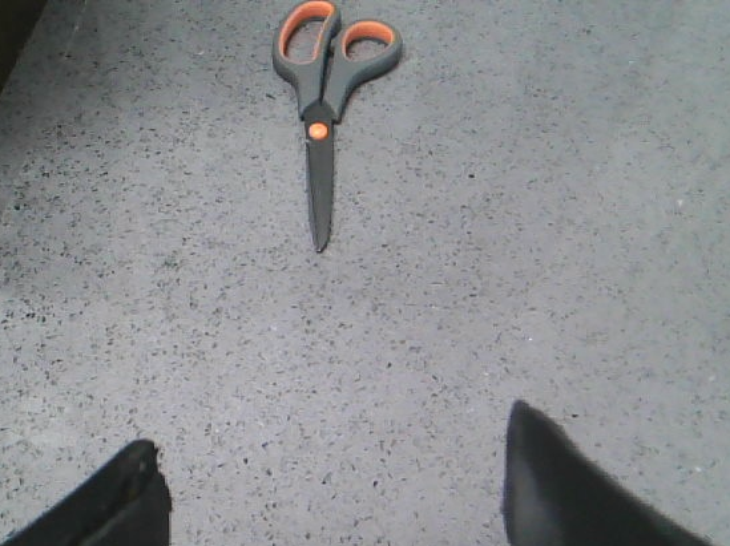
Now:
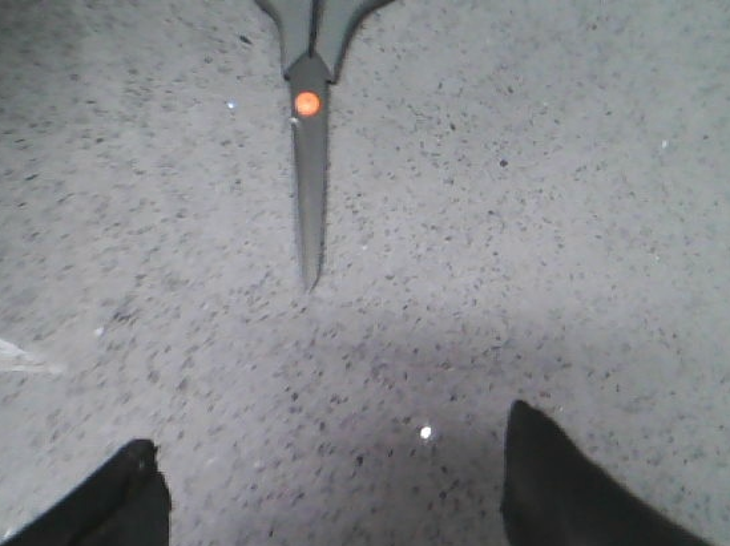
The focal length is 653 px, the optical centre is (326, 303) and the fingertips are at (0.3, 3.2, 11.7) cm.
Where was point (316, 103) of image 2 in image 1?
[325, 130]
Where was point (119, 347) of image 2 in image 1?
[166, 284]
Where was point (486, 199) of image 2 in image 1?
[458, 198]
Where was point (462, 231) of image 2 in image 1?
[441, 218]
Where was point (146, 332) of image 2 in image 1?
[189, 275]
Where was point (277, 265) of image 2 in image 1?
[294, 234]
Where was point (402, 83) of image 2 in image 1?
[390, 125]
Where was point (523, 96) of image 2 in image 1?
[484, 135]
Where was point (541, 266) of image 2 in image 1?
[506, 242]
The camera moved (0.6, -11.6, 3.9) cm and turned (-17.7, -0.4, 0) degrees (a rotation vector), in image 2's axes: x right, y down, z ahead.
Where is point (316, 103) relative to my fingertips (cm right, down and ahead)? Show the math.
In image 1: (325, 130)
Lens distortion: small
With the camera's turn undone = (325, 130) rotated by (17.7, 0.4, 0) degrees = (330, -114)
Disparity in y = -114 - 103 = -217 px
Pixels from centre = -114 - 303 = -417 px
Depth = (focal length * move down - pixels from centre * move ahead) / disparity = (653 * (-11.6) - (-417) * 3.9) / (-217) = (-7574.8 - (-1626.3)) / (-217) = -5948.5 / (-217) = 27.4 cm
Right of the camera = (x - centre x) * depth / focal length = (316 - 326) * 27.4 / 653 = -0.4 cm
Down from the camera = (y - centre y) * depth / focal length = (103 - 303) * 27.4 / 653 = -8.4 cm
Offset = (right, down, depth) - fingertips = (-0.4, -8.4, 27.4) - (0.3, 3.2, 11.7) = (-0.7, -11.6, 15.7) cm
Between the fingers? no
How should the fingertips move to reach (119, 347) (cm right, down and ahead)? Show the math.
In image 1: (166, 284)
Lens distortion: small
With the camera's turn undone = (166, 284) rotated by (17.7, 0.4, 0) degrees = (162, 74)
Disparity in y = 74 - 347 = -273 px
Pixels from centre = 74 - 303 = -229 px
Depth = (focal length * move down - pixels from centre * move ahead) / disparity = (653 * (-11.6) - (-229) * 3.9) / (-273) = (-7574.8 - (-893.1)) / (-273) = -6681.7 / (-273) = 24.5 cm
Right of the camera = (x - centre x) * depth / focal length = (119 - 326) * 24.5 / 653 = -7.8 cm
Down from the camera = (y - centre y) * depth / focal length = (347 - 303) * 24.5 / 653 = 1.7 cm
Offset = (right, down, depth) - fingertips = (-7.8, 1.7, 24.5) - (0.3, 3.2, 11.7) = (-8.1, -1.5, 12.8) cm
Between the fingers? no
